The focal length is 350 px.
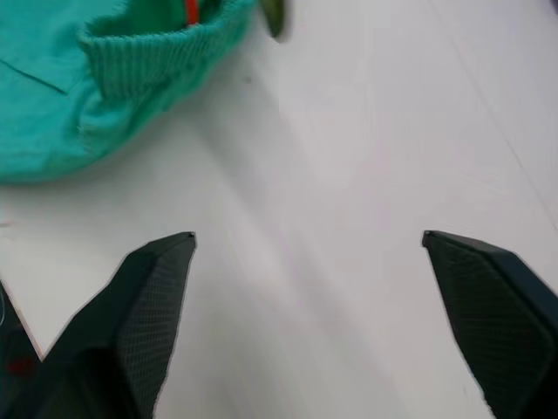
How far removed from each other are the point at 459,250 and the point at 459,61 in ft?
1.05

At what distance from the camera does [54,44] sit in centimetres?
16.9

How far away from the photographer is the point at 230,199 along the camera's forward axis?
19.7 centimetres

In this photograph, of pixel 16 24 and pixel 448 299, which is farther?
pixel 16 24

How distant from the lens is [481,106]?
0.33 metres

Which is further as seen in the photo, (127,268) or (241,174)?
(241,174)

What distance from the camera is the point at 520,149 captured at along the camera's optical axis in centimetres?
34.4

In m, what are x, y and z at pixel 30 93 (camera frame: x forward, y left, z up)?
(0.162, 0.117, 0.055)

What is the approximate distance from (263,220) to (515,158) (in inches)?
11.14

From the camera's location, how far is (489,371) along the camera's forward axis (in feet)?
0.24

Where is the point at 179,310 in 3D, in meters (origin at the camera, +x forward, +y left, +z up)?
(0.088, 0.025, -0.026)

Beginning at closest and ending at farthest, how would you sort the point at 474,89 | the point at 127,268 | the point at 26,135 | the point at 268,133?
1. the point at 127,268
2. the point at 26,135
3. the point at 268,133
4. the point at 474,89

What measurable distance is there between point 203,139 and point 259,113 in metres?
0.04

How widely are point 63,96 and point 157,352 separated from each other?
5.88 inches

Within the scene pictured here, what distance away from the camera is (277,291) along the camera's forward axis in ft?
0.67

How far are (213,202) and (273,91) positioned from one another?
0.283 feet

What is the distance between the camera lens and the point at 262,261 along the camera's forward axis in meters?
0.20

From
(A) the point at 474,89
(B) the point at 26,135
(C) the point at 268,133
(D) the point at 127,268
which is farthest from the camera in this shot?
(A) the point at 474,89

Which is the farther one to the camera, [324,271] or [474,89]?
[474,89]

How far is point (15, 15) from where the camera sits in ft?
0.55

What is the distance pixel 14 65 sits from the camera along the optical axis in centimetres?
16.3

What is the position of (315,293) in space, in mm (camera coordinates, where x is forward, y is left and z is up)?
(215, -25, -53)

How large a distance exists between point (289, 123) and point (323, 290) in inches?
4.32
